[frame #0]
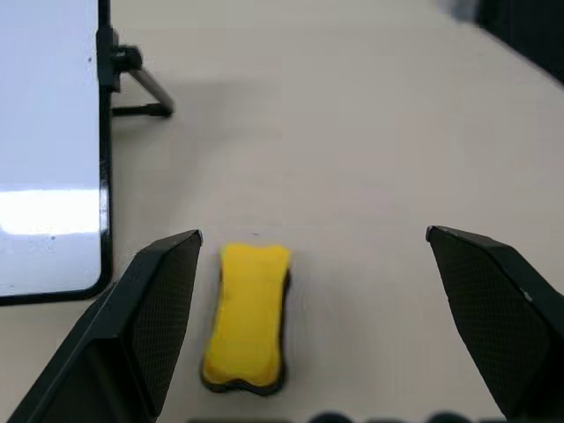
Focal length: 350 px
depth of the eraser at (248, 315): I'd estimate 0.161 metres.
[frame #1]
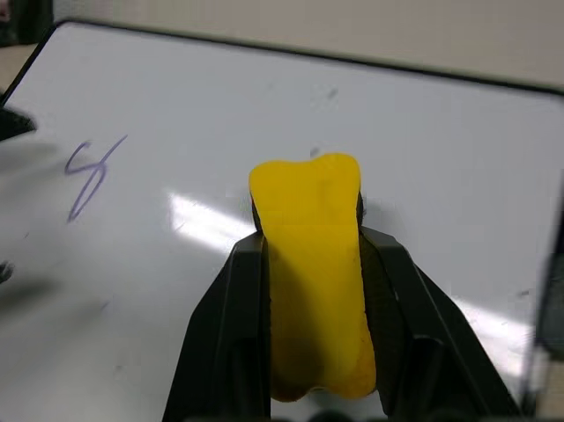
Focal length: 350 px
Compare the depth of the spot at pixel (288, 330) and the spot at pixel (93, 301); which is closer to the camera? I'd say the spot at pixel (288, 330).
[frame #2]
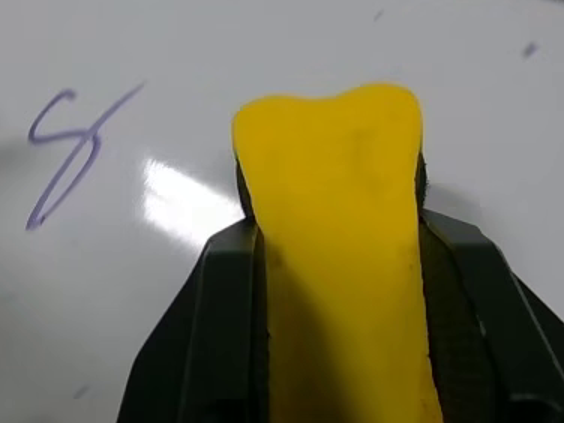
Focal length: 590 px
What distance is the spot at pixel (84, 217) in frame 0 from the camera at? Approximately 0.172 metres.
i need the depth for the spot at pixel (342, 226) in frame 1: Depth: 0.098 metres.
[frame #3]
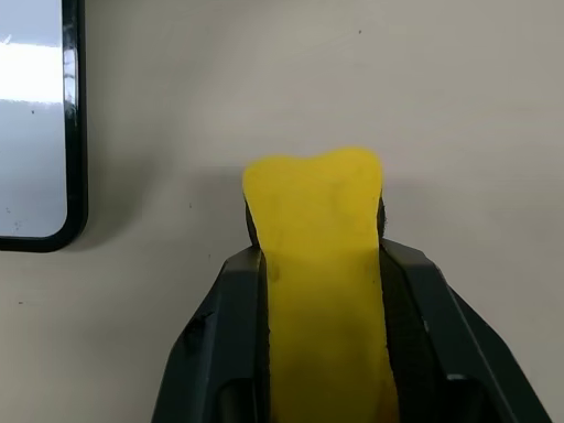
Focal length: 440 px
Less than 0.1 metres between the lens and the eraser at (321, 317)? Yep
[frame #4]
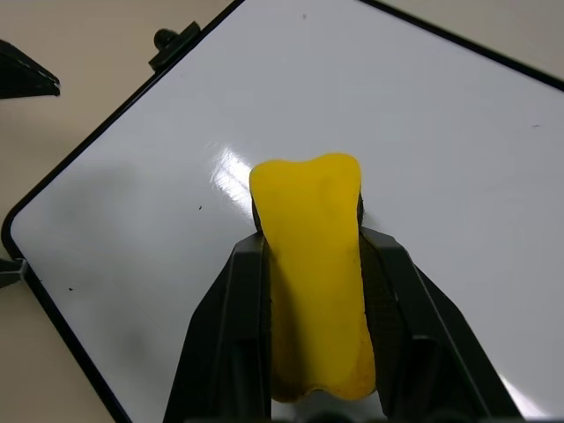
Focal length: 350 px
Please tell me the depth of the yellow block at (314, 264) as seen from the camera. Estimated at 0.092 metres.
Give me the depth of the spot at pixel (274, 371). About 0.085 metres.
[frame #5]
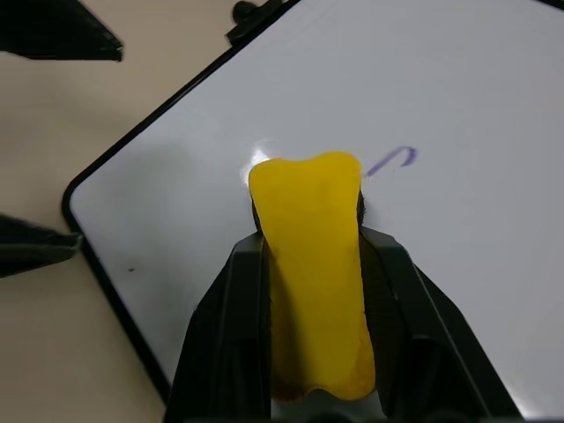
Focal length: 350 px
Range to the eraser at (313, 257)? The depth is 0.092 metres.
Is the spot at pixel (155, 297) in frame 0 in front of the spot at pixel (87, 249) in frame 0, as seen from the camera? Yep
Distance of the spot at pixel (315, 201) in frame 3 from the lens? About 0.100 metres from the camera.
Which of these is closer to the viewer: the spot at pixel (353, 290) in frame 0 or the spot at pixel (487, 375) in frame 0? Going with the spot at pixel (487, 375) in frame 0.
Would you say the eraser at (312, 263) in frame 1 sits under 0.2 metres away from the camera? Yep
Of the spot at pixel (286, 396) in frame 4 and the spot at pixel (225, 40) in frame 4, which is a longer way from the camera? The spot at pixel (225, 40) in frame 4, it's more distant.
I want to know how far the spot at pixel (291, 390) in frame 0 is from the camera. Roughly 0.153 metres.
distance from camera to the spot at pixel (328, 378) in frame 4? I'd estimate 0.083 metres.
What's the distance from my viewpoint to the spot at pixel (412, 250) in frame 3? It's roughly 0.091 metres from the lens.
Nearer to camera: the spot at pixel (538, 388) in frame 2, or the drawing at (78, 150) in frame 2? The spot at pixel (538, 388) in frame 2 is nearer the lens.
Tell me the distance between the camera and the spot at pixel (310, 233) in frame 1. Its depth is about 0.097 metres.
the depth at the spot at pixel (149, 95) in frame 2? The spot at pixel (149, 95) in frame 2 sits about 0.165 metres away.
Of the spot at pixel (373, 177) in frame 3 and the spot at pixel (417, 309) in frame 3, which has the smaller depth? The spot at pixel (417, 309) in frame 3, I think.
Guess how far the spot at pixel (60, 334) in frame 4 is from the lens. Around 0.120 metres.
